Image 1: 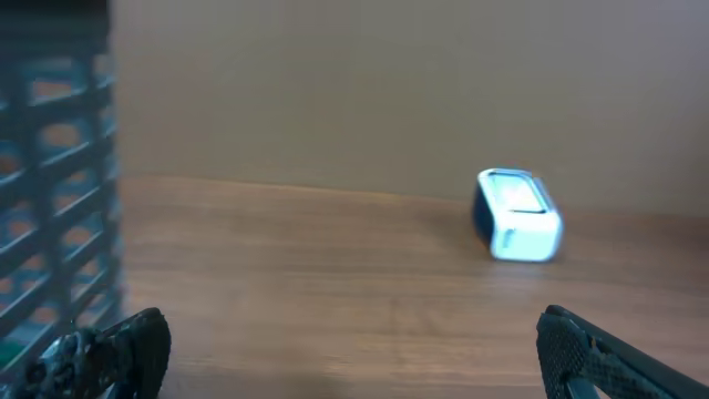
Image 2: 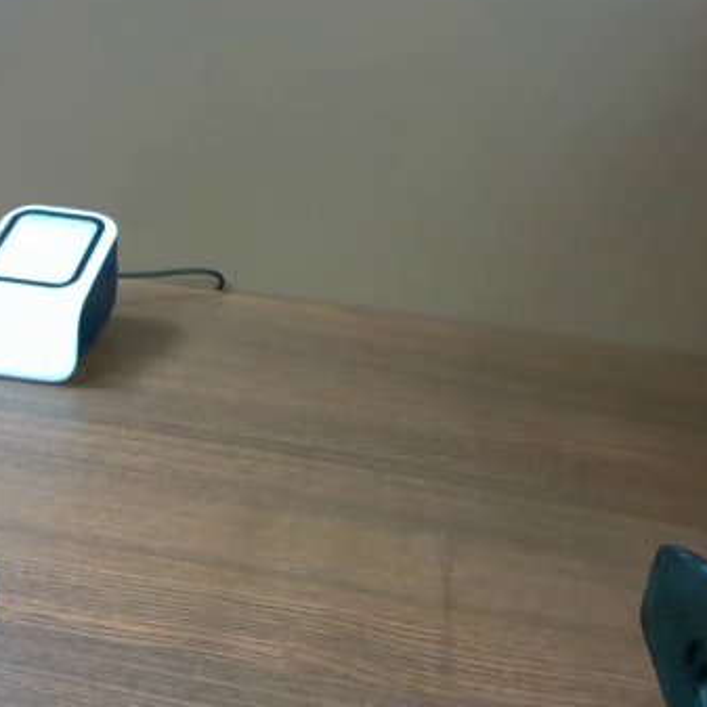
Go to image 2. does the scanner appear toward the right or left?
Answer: left
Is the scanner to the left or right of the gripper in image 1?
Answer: right
